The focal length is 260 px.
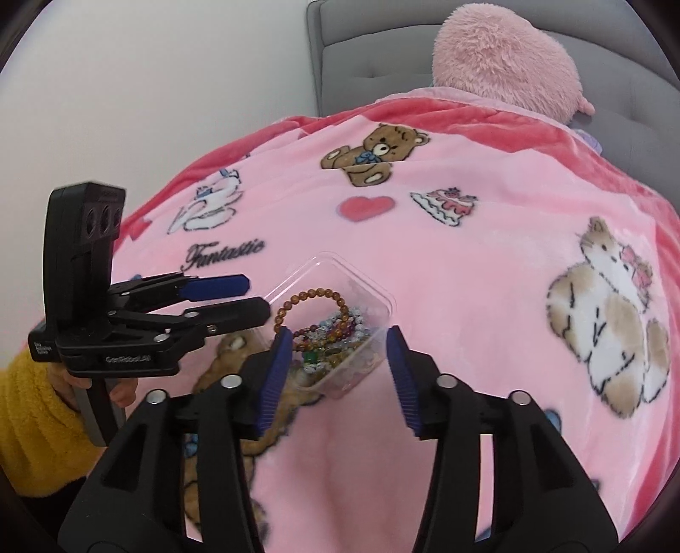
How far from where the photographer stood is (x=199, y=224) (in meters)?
0.442

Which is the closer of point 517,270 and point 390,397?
point 390,397

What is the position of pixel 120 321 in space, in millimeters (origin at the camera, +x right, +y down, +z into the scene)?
(-128, 31, 112)

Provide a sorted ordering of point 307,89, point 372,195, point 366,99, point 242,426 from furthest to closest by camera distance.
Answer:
point 307,89 → point 366,99 → point 372,195 → point 242,426

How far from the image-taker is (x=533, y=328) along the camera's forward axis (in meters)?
0.182

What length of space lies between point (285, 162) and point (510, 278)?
52.1cm

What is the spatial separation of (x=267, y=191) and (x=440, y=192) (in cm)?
31.3

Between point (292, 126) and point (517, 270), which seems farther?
point (292, 126)

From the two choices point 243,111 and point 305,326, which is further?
point 243,111

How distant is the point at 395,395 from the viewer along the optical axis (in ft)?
0.623

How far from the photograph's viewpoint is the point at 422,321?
23.0 centimetres

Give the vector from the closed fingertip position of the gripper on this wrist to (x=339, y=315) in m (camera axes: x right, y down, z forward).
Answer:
(0.000, 0.009, 0.125)

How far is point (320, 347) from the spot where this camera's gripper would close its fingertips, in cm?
11.4

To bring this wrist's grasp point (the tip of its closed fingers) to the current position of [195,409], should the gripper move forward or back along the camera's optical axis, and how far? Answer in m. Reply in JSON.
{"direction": "back", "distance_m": 0.064}

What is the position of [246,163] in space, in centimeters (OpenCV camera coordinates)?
(-23.6, -27.1, 60.9)

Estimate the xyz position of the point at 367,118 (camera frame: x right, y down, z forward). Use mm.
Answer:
(67, -343, 526)

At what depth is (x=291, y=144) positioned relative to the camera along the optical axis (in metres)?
0.620

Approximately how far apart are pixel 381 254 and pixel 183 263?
326 mm

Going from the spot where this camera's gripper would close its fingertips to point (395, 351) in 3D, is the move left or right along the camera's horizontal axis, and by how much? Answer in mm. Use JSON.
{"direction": "right", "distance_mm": 23}

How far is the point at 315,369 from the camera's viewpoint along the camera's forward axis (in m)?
0.225

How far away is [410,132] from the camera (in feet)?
1.557

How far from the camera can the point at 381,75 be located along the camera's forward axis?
730 mm

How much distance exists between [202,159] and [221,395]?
0.792 meters

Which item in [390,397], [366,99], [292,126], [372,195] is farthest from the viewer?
[366,99]

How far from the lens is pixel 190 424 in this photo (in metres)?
0.062

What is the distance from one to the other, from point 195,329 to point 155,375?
0.115 ft

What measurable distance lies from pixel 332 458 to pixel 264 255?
0.883 feet
